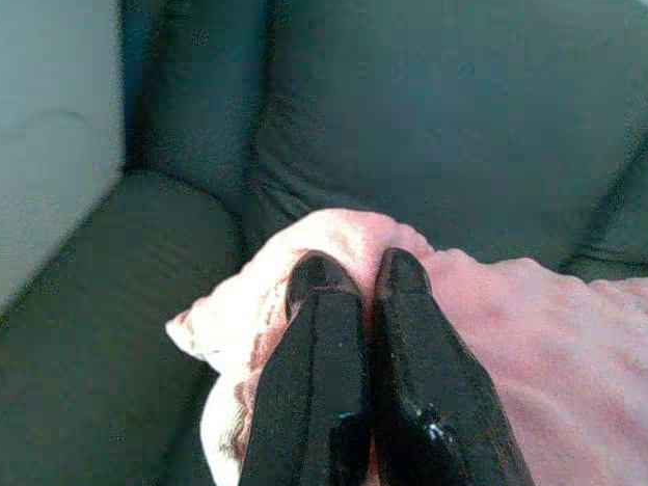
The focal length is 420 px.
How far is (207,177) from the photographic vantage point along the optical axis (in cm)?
59.2

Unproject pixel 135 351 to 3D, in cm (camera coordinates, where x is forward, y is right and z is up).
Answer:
(37.5, -16.8, -9.7)

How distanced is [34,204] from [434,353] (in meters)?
0.383

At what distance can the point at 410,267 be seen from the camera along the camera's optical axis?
0.305ft

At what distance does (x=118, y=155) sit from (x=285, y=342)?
550mm

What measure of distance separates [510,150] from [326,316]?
1.693 feet

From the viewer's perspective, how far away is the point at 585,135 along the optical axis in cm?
53.3

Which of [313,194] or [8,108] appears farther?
[313,194]

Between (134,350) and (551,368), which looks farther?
(134,350)

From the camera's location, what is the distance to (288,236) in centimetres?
12.5

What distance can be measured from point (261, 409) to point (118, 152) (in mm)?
556

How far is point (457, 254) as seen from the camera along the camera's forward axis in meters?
0.139

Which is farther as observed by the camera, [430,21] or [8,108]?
[430,21]

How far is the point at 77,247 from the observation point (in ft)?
1.378

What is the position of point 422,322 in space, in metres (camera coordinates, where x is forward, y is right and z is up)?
(0.070, 0.016, -0.013)

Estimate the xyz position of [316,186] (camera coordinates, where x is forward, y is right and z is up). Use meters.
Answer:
(0.539, -0.010, 0.072)

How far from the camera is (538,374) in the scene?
9.9 centimetres

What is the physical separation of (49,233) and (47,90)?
12.4 centimetres

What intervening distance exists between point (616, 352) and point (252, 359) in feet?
0.319

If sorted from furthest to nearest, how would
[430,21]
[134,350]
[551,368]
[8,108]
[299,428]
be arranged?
[430,21], [134,350], [8,108], [551,368], [299,428]

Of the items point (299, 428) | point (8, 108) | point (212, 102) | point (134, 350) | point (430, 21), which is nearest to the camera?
point (299, 428)

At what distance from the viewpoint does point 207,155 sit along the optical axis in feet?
1.915

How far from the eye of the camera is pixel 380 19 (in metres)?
0.484
